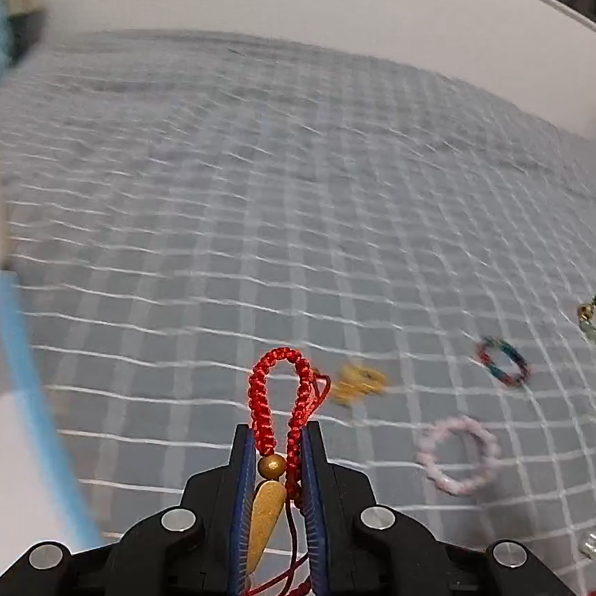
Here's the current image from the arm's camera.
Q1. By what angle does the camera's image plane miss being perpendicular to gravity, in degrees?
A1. 48

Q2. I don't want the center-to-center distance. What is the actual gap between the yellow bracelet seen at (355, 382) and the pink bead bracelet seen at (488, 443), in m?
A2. 0.055

